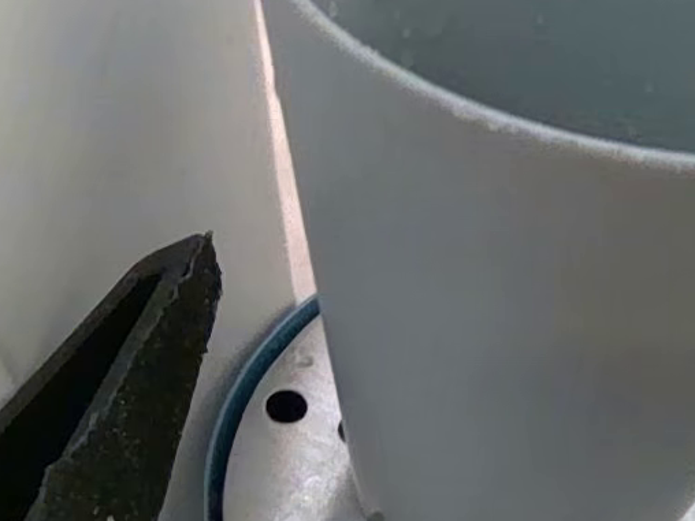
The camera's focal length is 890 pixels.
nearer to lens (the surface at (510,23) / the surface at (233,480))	The surface at (510,23)
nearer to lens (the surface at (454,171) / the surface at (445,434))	The surface at (454,171)
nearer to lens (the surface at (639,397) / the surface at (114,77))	The surface at (639,397)
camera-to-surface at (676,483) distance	113 mm
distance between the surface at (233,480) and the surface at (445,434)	74 mm
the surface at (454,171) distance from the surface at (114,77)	68 mm
